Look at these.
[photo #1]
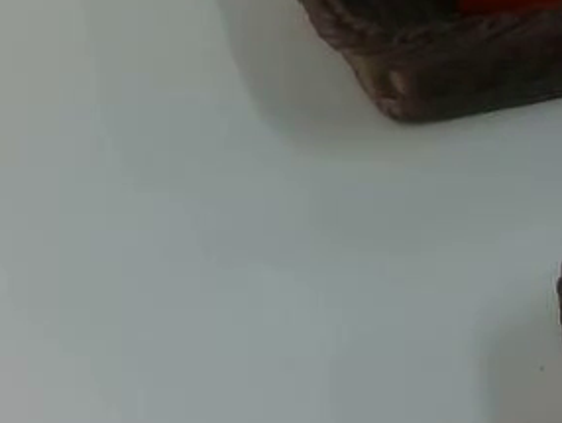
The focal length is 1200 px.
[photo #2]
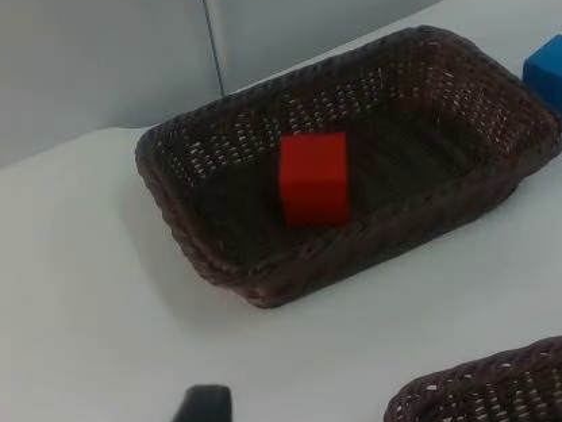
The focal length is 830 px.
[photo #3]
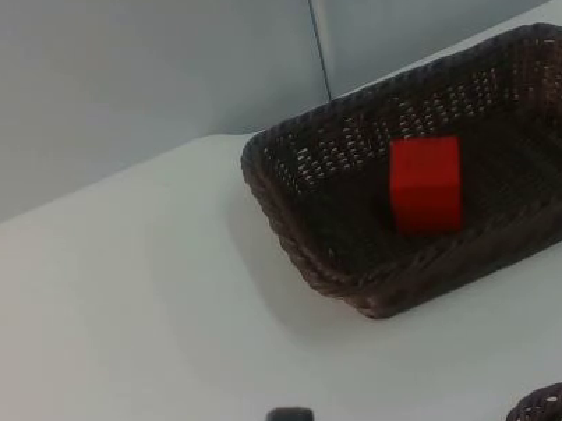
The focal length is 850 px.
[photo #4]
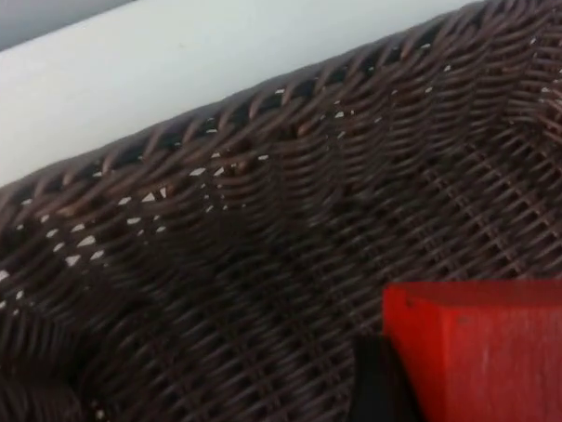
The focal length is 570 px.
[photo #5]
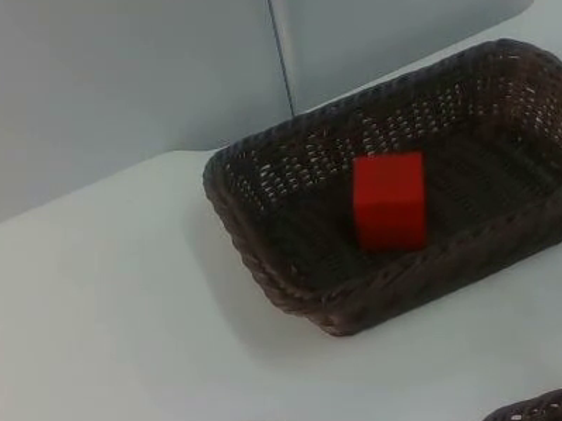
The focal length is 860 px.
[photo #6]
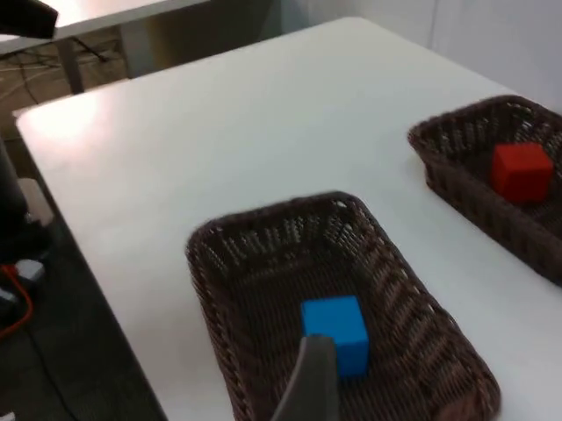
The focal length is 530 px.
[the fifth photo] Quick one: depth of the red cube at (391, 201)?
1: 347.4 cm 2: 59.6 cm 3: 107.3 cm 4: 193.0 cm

2

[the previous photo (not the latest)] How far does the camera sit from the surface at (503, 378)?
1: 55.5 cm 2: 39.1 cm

1

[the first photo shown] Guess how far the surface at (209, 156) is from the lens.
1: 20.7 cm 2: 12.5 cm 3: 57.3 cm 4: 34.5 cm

3

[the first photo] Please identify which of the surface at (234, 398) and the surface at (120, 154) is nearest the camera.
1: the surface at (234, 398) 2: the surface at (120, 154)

1

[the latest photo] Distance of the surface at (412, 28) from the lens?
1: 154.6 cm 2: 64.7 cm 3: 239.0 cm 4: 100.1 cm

4

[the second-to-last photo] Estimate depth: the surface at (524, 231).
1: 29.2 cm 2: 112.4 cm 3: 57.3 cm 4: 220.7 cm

3

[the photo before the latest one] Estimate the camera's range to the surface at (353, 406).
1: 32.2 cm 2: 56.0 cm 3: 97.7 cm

2

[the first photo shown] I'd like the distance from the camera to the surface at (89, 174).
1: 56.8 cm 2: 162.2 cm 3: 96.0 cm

1

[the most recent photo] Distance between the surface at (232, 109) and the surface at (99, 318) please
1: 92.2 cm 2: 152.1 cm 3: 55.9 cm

1

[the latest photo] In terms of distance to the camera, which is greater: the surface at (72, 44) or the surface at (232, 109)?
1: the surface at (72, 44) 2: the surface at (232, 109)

1

